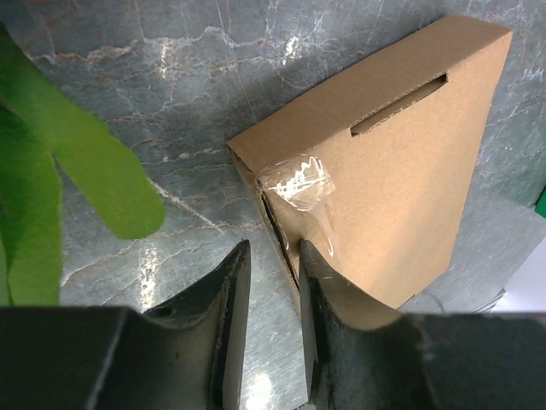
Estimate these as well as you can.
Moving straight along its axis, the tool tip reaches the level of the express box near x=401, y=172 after 0.033 meters.
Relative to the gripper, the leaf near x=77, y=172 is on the left.
